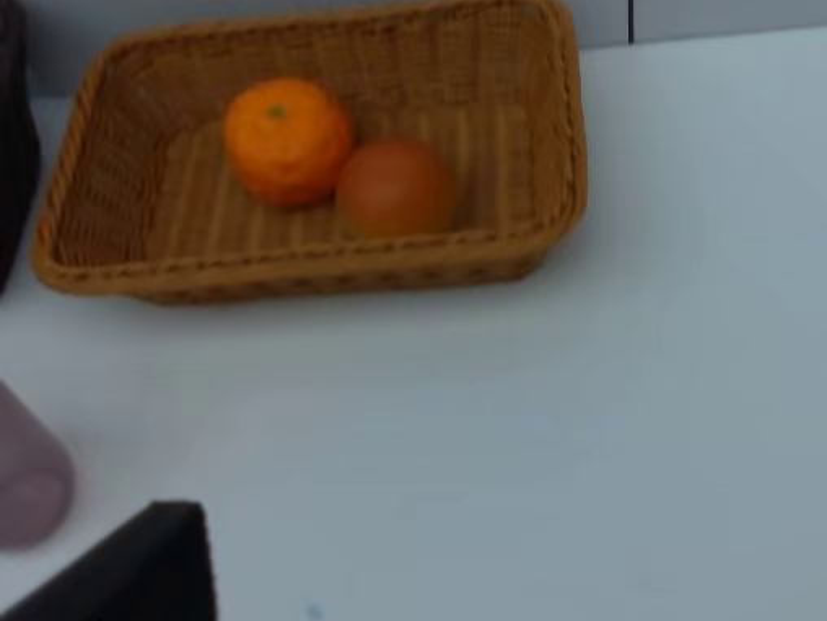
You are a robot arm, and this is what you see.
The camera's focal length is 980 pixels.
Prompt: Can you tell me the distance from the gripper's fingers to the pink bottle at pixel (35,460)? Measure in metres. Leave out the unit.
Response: 0.430

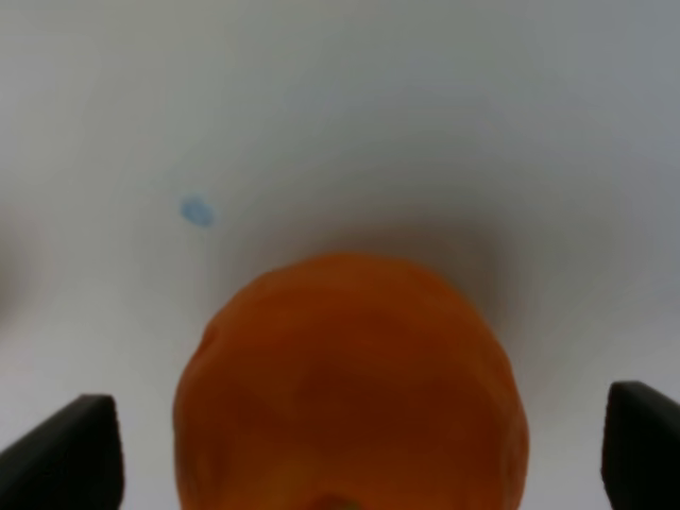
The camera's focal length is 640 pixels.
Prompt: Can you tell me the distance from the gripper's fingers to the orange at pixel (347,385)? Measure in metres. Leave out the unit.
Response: 0.015

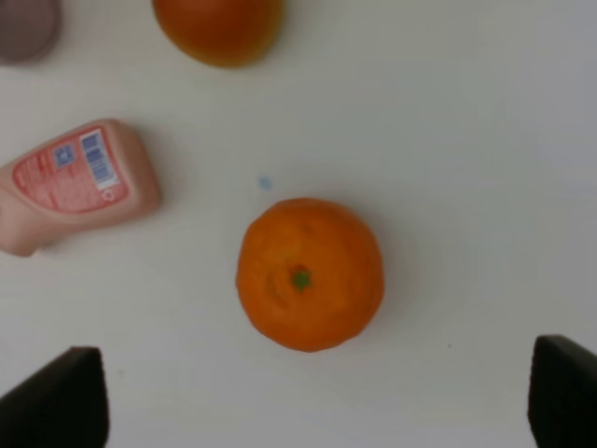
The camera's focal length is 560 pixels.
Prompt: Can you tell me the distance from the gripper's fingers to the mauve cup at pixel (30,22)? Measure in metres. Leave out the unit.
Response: 0.281

